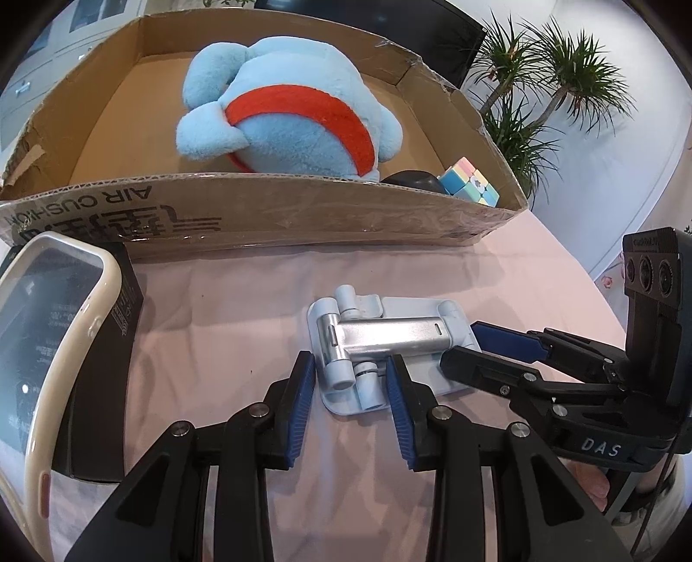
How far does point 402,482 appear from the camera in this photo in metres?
0.10

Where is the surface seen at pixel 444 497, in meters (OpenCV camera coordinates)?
(0.021, 0.045, 0.041)

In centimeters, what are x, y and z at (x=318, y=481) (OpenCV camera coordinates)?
(-1.2, 8.2, 9.1)

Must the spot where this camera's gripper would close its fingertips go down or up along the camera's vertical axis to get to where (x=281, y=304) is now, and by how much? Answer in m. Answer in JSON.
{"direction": "up", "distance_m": 0.027}

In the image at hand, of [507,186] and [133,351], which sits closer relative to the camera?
[133,351]

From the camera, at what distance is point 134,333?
0.320ft

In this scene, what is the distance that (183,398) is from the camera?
3.68 inches

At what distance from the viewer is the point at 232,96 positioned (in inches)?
4.33

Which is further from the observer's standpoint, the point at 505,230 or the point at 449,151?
the point at 505,230

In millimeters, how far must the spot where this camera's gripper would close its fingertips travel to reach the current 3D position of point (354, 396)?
20

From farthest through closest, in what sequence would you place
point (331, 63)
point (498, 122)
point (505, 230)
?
1. point (498, 122)
2. point (505, 230)
3. point (331, 63)

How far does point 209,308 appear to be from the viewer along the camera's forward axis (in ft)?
0.41

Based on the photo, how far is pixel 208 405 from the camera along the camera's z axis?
9.6 cm

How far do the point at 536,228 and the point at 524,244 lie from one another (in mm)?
187

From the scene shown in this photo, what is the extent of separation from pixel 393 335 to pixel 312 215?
7.5 cm

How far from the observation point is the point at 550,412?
0.208 feet

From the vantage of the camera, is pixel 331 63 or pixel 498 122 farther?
pixel 498 122

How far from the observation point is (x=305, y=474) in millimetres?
92

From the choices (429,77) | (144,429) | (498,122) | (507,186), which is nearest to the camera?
(144,429)

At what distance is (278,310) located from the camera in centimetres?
14.0

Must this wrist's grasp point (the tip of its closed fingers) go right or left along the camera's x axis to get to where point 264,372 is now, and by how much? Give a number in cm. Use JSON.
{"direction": "left", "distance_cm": 3.8}

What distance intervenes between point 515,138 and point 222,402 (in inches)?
60.77

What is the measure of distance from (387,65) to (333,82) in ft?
1.04

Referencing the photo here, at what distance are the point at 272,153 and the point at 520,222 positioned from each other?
48.3cm

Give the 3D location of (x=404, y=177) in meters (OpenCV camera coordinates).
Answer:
(0.043, -0.084, 0.183)

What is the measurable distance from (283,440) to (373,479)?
0.06 meters

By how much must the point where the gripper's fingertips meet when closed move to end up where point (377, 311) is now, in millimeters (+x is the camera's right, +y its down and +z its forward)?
(17, -23, 10)
